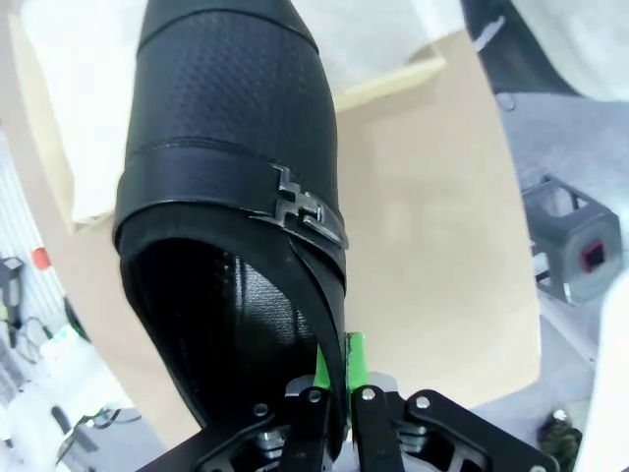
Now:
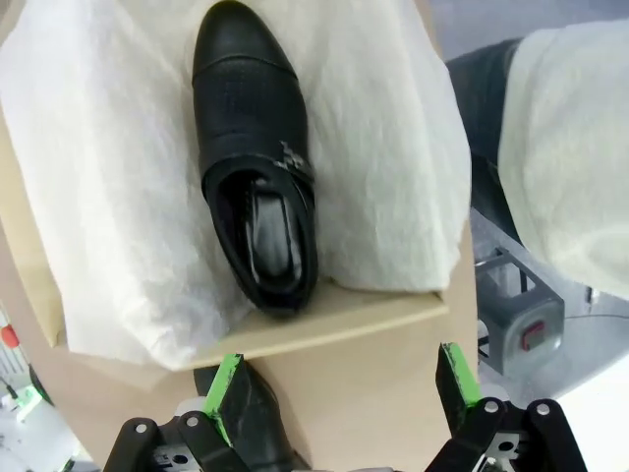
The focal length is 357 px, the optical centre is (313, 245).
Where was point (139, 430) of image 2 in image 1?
on the gripper
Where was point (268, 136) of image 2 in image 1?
moved
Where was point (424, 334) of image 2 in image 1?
[454, 175]
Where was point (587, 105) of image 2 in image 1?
out of view
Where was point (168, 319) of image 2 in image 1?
hidden
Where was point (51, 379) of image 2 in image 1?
[77, 289]
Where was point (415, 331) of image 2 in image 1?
[443, 171]
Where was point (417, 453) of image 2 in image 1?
[472, 343]
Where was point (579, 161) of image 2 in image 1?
out of view
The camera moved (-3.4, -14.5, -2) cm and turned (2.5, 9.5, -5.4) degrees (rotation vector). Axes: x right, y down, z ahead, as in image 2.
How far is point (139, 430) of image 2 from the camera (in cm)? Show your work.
Same point in image 1: it moves with the camera, so can't triangulate
Depth by eye: about 8.8 cm
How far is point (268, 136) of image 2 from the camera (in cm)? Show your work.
Same point in image 1: it moved, so can't triangulate
Depth by eye: about 24.5 cm
